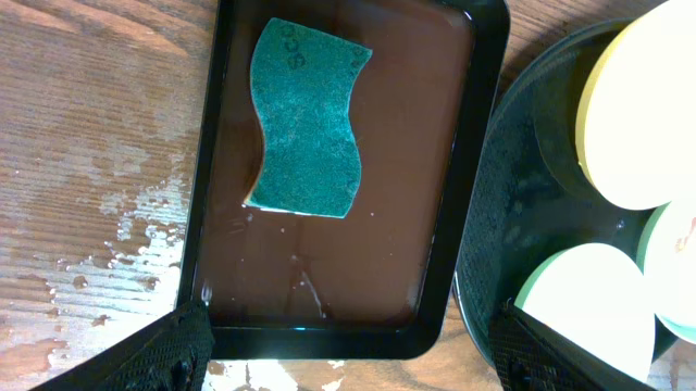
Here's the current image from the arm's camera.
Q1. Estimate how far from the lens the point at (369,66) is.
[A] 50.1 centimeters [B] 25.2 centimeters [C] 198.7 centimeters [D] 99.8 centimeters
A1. B

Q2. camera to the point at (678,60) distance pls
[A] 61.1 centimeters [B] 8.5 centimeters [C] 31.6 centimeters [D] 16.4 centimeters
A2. C

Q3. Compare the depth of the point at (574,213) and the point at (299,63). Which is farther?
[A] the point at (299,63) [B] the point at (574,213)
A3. B

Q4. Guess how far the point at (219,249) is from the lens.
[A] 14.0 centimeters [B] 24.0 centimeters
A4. B

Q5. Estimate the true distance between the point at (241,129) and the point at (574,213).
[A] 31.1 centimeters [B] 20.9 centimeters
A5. A

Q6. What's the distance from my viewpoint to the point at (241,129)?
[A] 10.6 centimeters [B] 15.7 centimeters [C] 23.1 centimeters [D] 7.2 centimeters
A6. C

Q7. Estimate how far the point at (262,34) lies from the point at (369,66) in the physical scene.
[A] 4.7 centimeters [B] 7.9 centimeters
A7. B

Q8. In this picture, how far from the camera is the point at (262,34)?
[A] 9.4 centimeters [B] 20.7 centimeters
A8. B

